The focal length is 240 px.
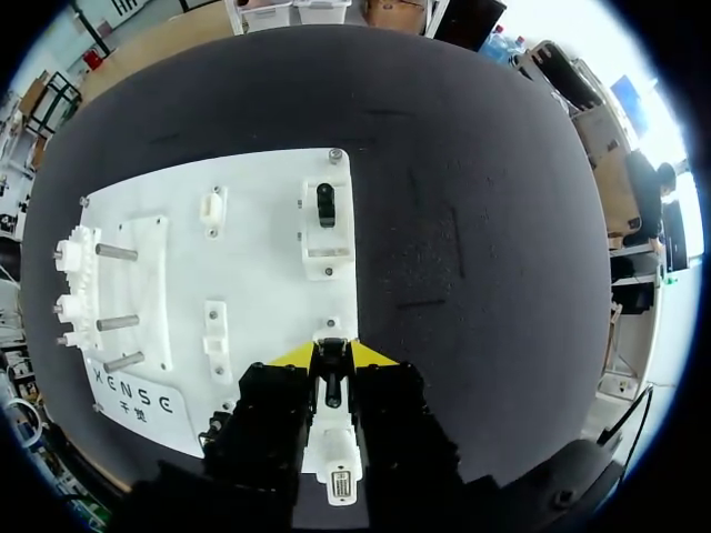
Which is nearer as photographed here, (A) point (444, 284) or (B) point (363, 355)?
(B) point (363, 355)

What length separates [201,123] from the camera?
0.158 m

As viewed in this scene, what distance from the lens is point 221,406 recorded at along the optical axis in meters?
0.129

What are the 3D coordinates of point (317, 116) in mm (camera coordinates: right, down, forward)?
(-21, -118, 167)

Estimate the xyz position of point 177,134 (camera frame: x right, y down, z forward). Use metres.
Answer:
(-0.154, -0.116, 0.155)

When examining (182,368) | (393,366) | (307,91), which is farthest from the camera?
(307,91)

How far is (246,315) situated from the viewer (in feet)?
0.459

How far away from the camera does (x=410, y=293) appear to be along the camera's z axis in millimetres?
159

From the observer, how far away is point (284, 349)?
14.0 cm

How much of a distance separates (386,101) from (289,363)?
0.696 ft

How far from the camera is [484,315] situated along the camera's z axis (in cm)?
16.2

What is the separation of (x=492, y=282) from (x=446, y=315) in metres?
0.053

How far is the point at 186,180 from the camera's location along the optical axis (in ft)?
0.477

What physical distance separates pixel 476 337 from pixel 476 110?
0.227 metres

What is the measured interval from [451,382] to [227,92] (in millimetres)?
326

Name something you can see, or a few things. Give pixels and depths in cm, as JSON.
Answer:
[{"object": "white socket block", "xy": [334, 449], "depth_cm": 9.2}, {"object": "black USB connector", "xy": [324, 201], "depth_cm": 10.1}, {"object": "small black Ethernet plug", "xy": [331, 374], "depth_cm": 9.4}]

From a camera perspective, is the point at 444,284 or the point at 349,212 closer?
the point at 349,212

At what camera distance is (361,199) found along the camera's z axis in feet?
0.534
